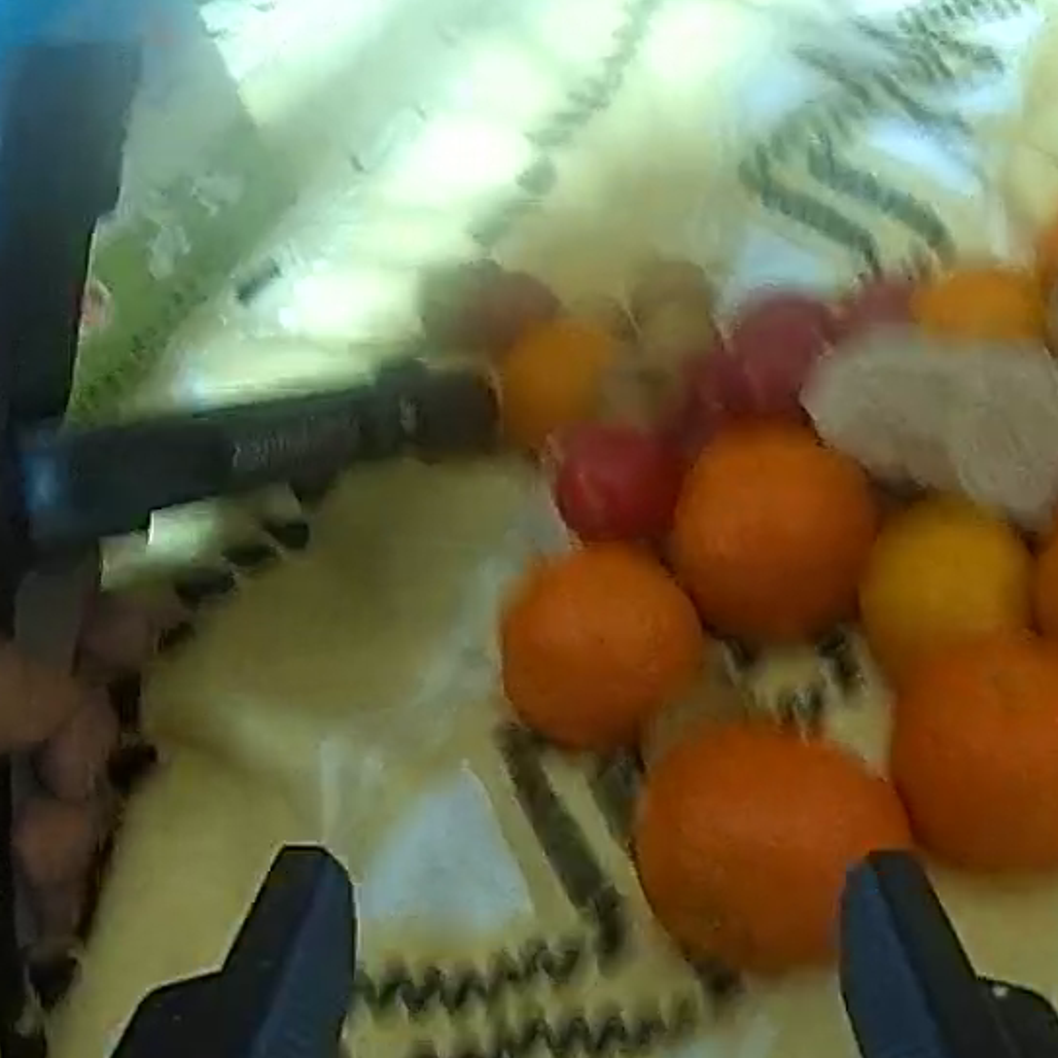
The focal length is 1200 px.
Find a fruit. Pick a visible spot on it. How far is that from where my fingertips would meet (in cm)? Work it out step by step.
Where the fingertips would meet: pixel (585, 929), depth ≈ 12.9 cm
Fruit: pixel (601, 638), depth ≈ 23.0 cm
Forward = object depth - fingertip depth = 23.0 - 12.9 = 10.1 cm
Right of the fingertips ≈ 0.4 cm
Down from the fingertips ≈ -2.9 cm
Straight-line distance = sqrt(forward^2 + right^2 + down^2) = sqrt(10.1^2 + 0.4^2 + (-2.9)^2) = 10.5 cm
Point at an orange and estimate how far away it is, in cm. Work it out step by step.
Pixel: (753, 823)
Edge pixels: (684, 950), (824, 741)
Size in pixels = sqrt((824 - 684)^2 + (950 - 741)^2) = 252 px
Real size ≈ 4.2 cm
Depth = focal length * real size / size in pixels = 1200 * 4.2 / 252 = 20.0 cm
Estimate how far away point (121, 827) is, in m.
0.252
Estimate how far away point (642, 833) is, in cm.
20.0
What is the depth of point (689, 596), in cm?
24.2
